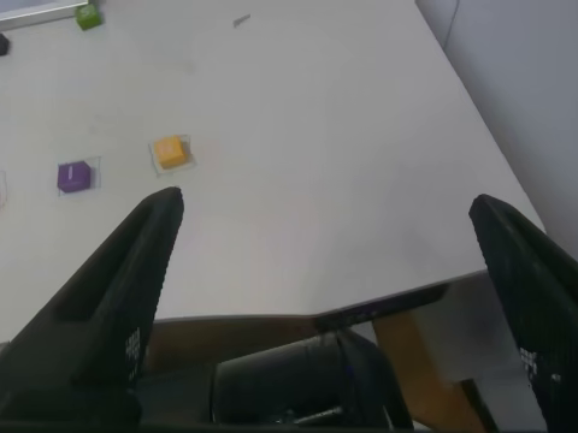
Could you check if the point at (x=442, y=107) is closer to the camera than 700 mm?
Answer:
Yes.
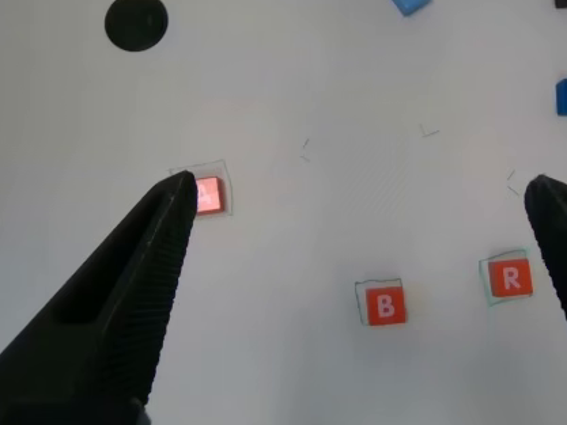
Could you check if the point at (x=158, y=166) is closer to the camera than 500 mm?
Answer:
Yes.
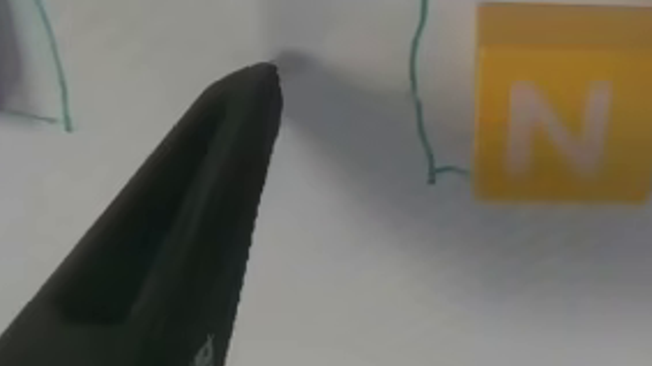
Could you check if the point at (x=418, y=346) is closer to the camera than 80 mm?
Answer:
No.
